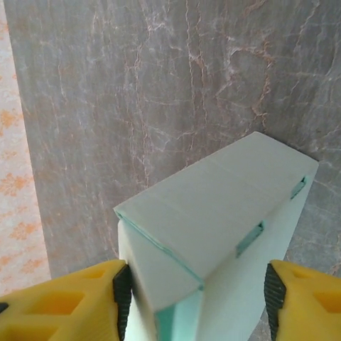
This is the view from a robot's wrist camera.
measured fingertip distance to the closed box seen at (216, 200): 2.8 cm
